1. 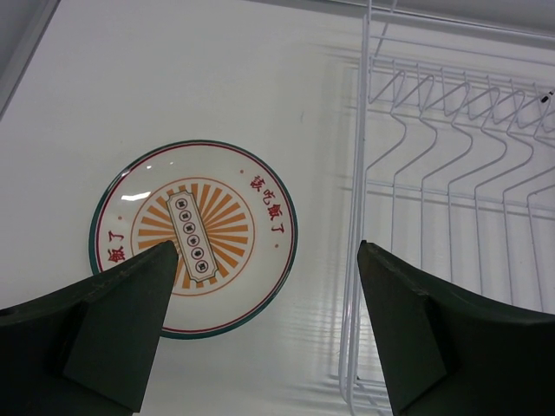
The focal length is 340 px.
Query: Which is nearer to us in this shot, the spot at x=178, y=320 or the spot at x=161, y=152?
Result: the spot at x=178, y=320
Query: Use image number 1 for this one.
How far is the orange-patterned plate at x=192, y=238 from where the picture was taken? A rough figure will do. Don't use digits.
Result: three hundred forty-seven millimetres
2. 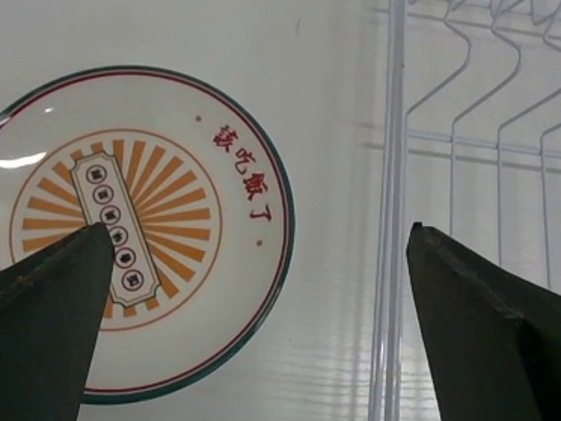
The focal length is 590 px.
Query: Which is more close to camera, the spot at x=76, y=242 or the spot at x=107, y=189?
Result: the spot at x=76, y=242
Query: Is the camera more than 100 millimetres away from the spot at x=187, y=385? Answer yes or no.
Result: yes
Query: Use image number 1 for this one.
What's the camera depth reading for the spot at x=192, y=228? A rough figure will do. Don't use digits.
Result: three hundred fifty-one millimetres
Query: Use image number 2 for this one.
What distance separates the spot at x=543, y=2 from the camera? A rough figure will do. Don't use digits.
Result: four hundred fifty-four millimetres
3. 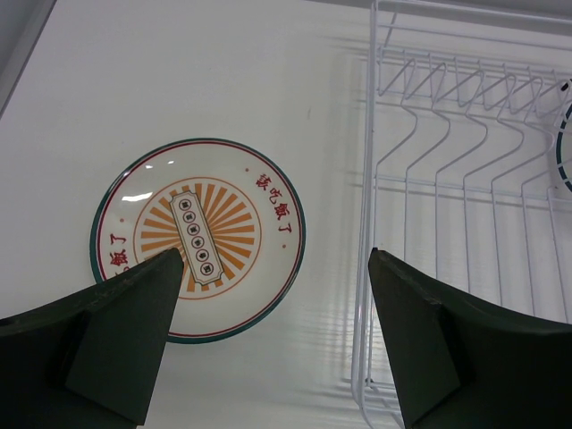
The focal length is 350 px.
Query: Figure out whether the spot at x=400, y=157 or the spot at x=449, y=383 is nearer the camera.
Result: the spot at x=449, y=383
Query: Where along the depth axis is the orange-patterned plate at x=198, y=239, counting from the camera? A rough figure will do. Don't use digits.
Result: three hundred forty-five millimetres
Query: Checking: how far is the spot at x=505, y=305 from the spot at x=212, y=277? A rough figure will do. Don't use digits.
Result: two hundred eighty-seven millimetres
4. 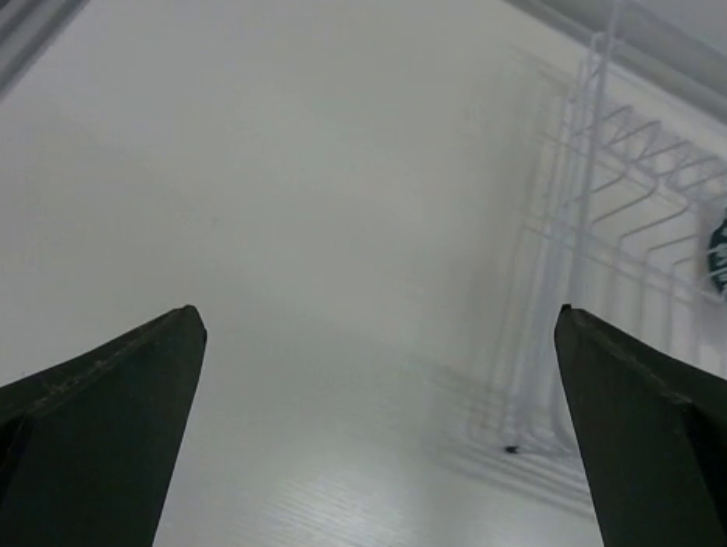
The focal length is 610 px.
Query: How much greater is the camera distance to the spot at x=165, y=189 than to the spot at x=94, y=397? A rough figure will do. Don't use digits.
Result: three hundred thirty-one millimetres
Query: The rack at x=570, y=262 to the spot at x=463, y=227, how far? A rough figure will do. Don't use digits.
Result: one hundred four millimetres
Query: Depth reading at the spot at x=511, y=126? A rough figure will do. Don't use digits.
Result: five hundred fifty-eight millimetres
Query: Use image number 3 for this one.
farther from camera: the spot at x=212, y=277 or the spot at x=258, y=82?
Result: the spot at x=258, y=82
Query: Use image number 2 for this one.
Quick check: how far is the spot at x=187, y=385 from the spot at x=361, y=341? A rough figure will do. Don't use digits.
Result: one hundred four millimetres
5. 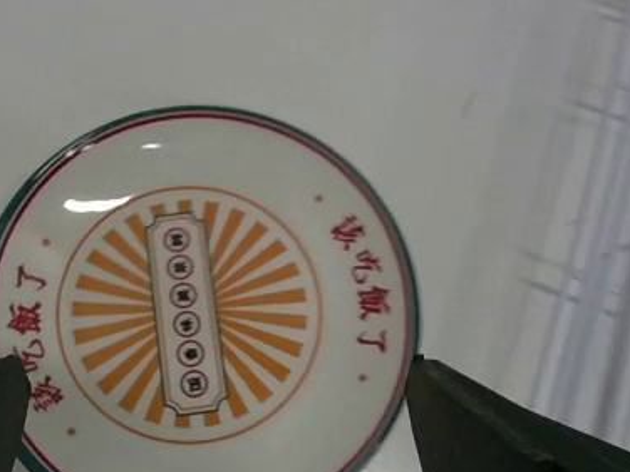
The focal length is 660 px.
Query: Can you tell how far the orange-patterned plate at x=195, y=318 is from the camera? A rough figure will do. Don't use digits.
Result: three hundred four millimetres
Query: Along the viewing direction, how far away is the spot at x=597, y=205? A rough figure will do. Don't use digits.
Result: three hundred sixty-six millimetres
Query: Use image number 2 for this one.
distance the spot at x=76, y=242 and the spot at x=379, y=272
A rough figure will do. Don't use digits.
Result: two hundred sixty-three millimetres
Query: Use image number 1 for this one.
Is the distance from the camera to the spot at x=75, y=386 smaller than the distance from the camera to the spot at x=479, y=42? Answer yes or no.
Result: yes
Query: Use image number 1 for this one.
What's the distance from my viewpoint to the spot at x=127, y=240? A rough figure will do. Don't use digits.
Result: three hundred thirty-nine millimetres
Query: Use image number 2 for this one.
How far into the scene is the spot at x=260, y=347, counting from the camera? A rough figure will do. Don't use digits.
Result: three hundred forty-eight millimetres
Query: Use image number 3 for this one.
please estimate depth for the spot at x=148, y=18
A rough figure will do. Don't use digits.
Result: four hundred forty-nine millimetres
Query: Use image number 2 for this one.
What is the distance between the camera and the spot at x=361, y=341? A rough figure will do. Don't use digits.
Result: three hundred fifty-six millimetres
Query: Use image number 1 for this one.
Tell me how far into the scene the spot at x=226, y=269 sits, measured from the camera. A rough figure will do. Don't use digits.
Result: three hundred thirty-eight millimetres
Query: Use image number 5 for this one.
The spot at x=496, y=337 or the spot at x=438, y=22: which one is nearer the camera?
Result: the spot at x=496, y=337
